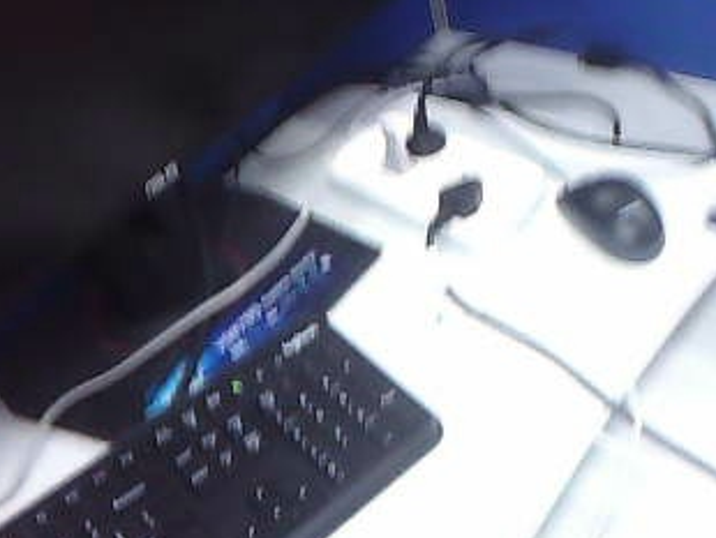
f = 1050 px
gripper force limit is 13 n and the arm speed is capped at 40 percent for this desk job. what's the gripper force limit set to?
13 n
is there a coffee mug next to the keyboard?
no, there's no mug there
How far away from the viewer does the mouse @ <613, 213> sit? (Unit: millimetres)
Around 778 mm
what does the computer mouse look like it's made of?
it looks like it's made of plastic.
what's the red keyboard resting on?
the keyboard is actually black, and it's resting on a white surface.
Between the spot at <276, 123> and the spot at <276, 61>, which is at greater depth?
The spot at <276, 123>
